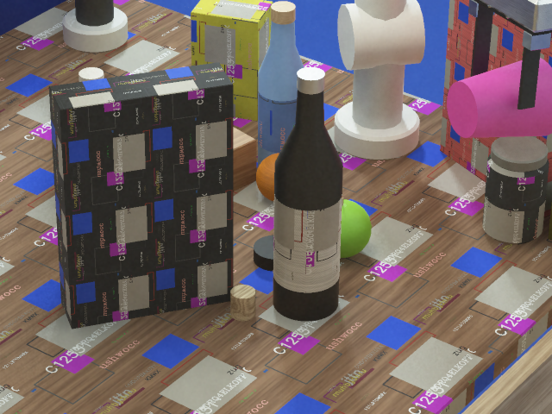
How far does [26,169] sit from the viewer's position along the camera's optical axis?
253.4cm

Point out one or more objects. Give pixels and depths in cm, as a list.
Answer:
- bottle (278,82): 244.5 cm
- cup (498,104): 203.8 cm

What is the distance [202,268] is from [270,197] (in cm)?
23.0

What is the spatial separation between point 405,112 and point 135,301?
0.53 meters

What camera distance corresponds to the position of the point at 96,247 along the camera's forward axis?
2193 mm

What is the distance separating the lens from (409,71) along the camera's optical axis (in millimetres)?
4729

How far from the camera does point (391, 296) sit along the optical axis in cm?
230.4

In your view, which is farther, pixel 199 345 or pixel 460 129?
pixel 199 345

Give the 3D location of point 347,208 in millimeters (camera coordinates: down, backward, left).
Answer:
(2, -2342, -84)

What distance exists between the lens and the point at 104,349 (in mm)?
2210

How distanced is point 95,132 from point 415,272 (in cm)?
45.5

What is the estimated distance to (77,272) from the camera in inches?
86.75

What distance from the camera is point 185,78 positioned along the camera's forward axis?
214.9 centimetres

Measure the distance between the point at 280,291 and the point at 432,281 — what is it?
0.639 feet

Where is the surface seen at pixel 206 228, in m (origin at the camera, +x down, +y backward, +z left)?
(0.024, -2.227, 0.078)

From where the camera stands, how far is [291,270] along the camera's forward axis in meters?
2.23

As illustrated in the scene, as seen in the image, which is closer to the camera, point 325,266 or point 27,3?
point 325,266

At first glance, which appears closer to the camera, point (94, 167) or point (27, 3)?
point (94, 167)
